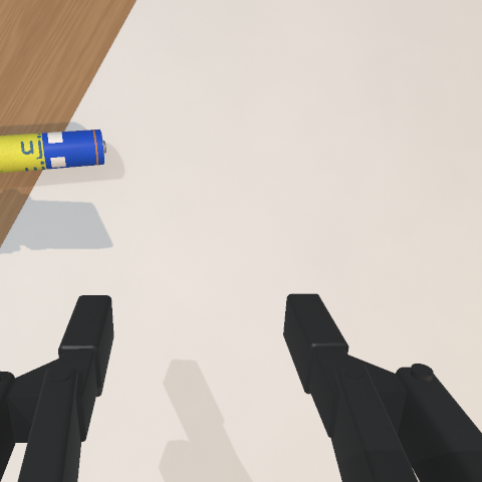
how far should the hand go to the side and up or down to be in front of the battery
6.0 cm to the left, 3.9 cm up

The point at [9, 33] - up or down from the gripper's centerline in the wrist image?
Up

Fingertips: closer than 10 cm to the point at [30, 267]?
Yes

So how far away from us is the battery in this picture?
17.9 cm

How far across, left or right, is the point at [9, 33] from the jaws?
7.6 cm to the left

Ignoring left-right and up-down, how far ahead of the fingers along the gripper's pointing direction is the point at [9, 33]?
9.5 cm

